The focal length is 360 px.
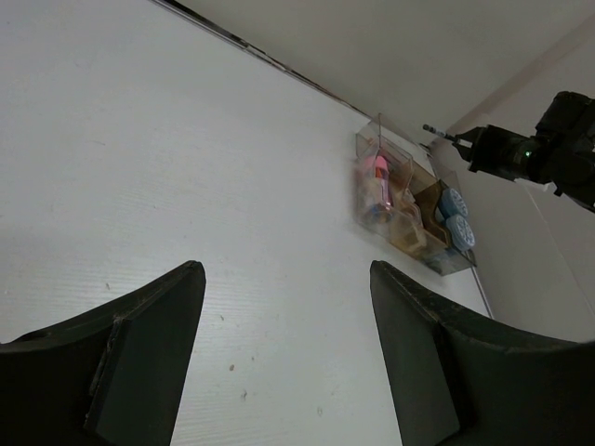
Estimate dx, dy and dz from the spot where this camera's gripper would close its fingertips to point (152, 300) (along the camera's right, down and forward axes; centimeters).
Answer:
(-3.4, 0.3, -5.1)

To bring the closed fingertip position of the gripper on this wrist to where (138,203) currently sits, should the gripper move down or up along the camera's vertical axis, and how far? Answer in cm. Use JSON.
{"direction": "up", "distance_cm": 3.9}

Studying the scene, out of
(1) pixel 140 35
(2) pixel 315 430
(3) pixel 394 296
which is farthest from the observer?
(1) pixel 140 35

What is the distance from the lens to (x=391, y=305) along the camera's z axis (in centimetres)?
11.3

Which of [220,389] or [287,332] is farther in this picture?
[287,332]

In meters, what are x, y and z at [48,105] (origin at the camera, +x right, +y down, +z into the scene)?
(-0.233, -0.114, 0.334)

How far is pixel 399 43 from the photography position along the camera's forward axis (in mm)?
674

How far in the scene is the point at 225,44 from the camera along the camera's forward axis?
57.0 cm

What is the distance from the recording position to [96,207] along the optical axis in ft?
1.042

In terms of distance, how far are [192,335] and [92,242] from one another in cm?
21.8

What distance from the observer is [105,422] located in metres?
0.074

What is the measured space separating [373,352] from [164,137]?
1.163 feet

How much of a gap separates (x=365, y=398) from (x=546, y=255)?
51.7 centimetres

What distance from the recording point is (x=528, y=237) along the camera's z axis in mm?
730

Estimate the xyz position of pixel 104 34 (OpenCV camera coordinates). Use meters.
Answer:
(-0.227, -0.225, 0.419)

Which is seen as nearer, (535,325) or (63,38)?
(63,38)

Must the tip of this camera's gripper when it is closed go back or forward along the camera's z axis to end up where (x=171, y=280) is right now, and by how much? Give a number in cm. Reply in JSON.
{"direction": "back", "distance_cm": 3.2}

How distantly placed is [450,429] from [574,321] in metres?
0.747

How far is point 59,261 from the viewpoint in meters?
0.280

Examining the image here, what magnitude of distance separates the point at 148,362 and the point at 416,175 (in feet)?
2.134

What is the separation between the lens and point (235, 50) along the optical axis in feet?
1.904

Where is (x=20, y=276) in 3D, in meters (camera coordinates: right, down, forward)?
(-0.201, 0.035, 0.260)

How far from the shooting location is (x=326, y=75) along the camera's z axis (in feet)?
2.338

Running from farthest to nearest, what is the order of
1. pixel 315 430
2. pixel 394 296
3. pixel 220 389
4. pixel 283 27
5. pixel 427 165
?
pixel 427 165
pixel 283 27
pixel 315 430
pixel 220 389
pixel 394 296

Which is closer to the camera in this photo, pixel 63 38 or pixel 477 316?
pixel 477 316

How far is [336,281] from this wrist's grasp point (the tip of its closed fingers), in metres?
0.330

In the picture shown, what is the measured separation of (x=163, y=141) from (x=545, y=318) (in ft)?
2.390
